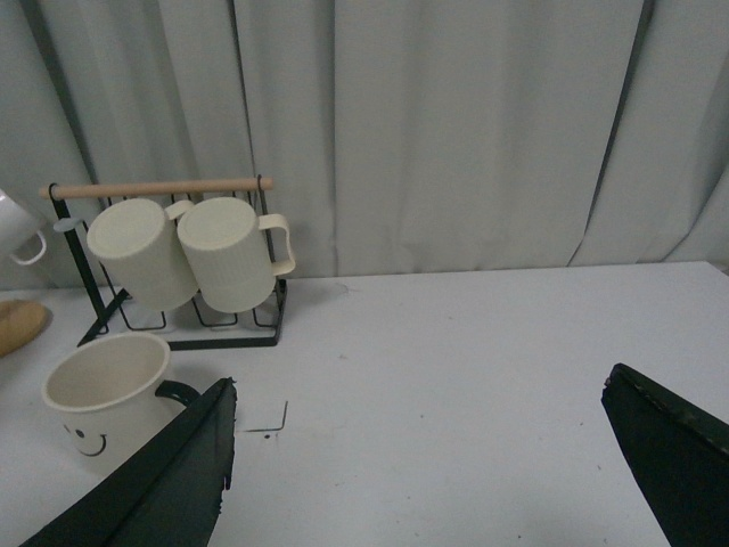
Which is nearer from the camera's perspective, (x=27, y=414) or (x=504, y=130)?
(x=27, y=414)

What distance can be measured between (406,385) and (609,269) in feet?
1.289

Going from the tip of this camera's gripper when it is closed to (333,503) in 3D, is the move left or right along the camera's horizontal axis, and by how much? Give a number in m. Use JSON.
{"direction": "left", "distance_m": 0.033}

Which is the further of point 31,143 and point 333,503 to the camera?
point 31,143

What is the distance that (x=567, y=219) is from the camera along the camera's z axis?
604 millimetres

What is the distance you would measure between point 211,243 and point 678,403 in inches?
15.42

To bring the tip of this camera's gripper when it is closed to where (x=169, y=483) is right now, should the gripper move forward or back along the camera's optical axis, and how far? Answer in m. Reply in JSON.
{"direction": "back", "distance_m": 0.029}

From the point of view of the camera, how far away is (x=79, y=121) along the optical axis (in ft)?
1.663

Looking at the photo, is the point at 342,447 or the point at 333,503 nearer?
the point at 333,503

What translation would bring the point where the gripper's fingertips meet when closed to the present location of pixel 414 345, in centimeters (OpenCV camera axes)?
(4.8, 5.4, 42.0)

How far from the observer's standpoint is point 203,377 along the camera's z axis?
1.574ft

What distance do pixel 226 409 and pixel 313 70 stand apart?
459mm

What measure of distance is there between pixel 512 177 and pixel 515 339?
199mm

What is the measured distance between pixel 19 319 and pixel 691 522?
67.9cm

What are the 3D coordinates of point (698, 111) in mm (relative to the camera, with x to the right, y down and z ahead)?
(378, -190, 509)

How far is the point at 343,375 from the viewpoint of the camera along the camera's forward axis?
1.573 feet

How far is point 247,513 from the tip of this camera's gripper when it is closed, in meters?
0.311

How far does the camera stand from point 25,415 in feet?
1.444

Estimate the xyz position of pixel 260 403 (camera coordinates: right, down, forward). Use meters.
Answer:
(-0.103, 0.123, 0.446)

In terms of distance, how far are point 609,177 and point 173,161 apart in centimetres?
53.4

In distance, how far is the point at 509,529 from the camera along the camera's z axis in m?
0.333

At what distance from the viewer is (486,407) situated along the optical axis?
43.8 cm

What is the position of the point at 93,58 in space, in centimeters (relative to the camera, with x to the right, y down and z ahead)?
(-27.8, -22.6, 46.1)

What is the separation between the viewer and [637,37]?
1.557 feet

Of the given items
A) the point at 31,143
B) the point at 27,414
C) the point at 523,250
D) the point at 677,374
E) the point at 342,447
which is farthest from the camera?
the point at 523,250

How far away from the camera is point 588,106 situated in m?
0.508

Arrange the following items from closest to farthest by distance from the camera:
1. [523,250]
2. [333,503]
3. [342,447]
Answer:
[333,503], [342,447], [523,250]
